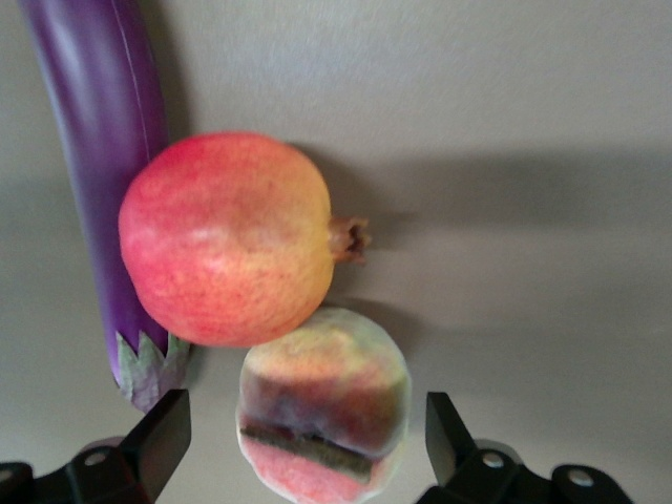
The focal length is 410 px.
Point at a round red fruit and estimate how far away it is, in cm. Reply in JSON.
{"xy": [227, 236], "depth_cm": 11.8}
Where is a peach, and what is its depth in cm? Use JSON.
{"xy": [322, 420], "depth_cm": 14.6}
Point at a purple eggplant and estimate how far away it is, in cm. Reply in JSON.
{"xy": [101, 126], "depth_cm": 15.8}
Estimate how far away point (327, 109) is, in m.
0.170
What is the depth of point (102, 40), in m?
0.150
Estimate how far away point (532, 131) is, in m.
0.158
